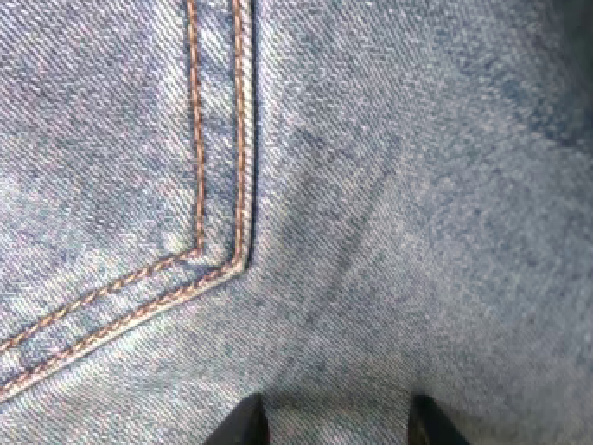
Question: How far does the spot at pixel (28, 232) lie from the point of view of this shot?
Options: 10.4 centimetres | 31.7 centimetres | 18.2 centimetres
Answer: 10.4 centimetres

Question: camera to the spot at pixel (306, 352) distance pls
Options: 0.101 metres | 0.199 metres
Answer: 0.101 metres

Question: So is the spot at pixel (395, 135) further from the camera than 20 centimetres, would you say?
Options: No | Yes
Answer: No

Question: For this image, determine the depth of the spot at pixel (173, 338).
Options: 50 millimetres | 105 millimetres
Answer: 105 millimetres

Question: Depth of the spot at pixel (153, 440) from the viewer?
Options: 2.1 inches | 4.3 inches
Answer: 4.3 inches

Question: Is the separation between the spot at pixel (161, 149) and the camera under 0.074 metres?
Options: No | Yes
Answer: No

